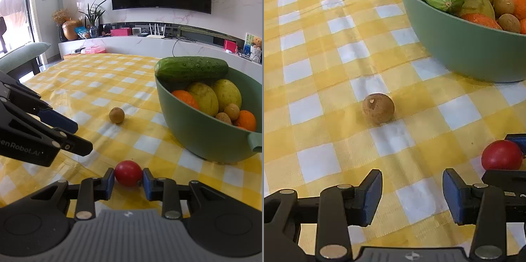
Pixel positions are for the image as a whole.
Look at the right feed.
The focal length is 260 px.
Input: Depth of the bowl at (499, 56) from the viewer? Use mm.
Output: The distance between the lens and the bowl at (499, 56) is 188 mm.
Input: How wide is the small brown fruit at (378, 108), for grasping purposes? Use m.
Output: For the small brown fruit at (378, 108), the width is 0.025 m.
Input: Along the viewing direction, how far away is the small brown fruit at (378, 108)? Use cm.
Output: The small brown fruit at (378, 108) lies at roughly 20.4 cm from the camera.
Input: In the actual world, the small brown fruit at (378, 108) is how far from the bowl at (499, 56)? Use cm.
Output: Going straight from the small brown fruit at (378, 108) to the bowl at (499, 56) covers 10.1 cm.
